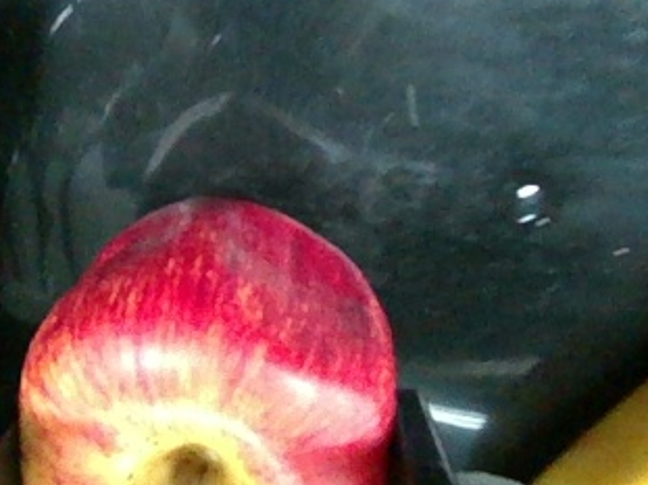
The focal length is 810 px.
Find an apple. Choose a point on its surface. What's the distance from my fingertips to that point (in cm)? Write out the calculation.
Where the fingertips would meet: at (210, 451), depth ≈ 16.4 cm
Apple: at (209, 402), depth ≈ 12.6 cm
Forward = object depth − fingertip depth = 12.6 − 16.4 = -3.8 cm
Right of the fingertips ≈ 0.2 cm
Down from the fingertips ≈ -2.2 cm
Distance = √(forward² + right² + down²) = √((-3.8)² + 0.2² + (-2.2)²) = 4.4 cm
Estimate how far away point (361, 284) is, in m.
0.162
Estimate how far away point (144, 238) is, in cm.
15.3
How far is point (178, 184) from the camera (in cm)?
20.5
